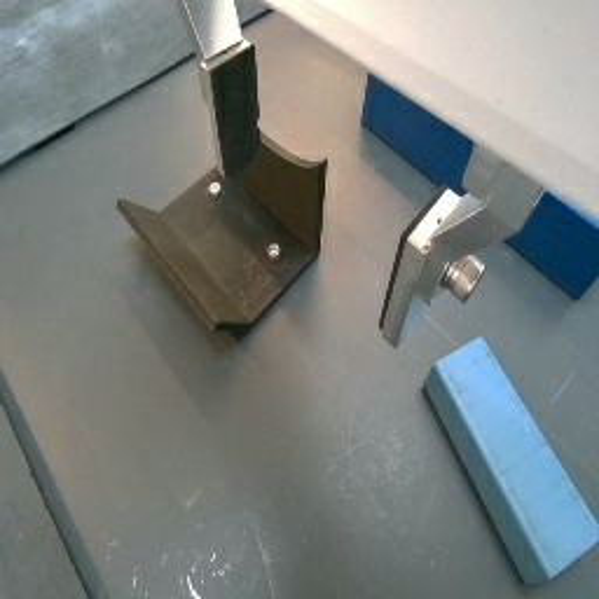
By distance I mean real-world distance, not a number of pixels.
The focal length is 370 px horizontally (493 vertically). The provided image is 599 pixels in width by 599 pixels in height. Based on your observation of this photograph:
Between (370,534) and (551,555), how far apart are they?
9.1 centimetres

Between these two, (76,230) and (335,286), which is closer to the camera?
(335,286)

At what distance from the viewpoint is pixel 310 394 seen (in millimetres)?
251

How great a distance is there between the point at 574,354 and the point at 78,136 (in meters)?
0.462

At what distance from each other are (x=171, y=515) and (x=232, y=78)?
18.6cm

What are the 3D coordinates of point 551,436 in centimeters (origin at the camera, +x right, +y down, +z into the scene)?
(17.1, 6.8, 24.0)

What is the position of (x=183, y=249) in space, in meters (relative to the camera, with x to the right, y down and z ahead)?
(-0.086, -0.030, 0.289)

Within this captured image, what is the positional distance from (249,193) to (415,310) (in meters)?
0.224

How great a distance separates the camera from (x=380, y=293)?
288 mm

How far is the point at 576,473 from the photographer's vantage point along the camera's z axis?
9.03 inches

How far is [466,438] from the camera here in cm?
21.9

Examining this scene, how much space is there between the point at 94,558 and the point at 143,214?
18.1 centimetres

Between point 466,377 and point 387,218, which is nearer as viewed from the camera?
point 466,377

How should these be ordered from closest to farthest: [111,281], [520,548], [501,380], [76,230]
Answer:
[520,548] < [501,380] < [111,281] < [76,230]

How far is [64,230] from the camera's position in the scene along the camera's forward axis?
0.313 meters

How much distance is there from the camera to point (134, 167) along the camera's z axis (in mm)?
348

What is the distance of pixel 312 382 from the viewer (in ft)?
0.837

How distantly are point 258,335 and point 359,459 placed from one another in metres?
0.096

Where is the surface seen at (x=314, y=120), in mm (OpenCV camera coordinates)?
(23, -141, 382)

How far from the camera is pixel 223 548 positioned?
210 mm

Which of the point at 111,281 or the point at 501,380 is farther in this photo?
the point at 111,281

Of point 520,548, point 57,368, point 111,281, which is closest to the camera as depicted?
point 520,548

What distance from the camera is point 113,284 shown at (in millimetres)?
290
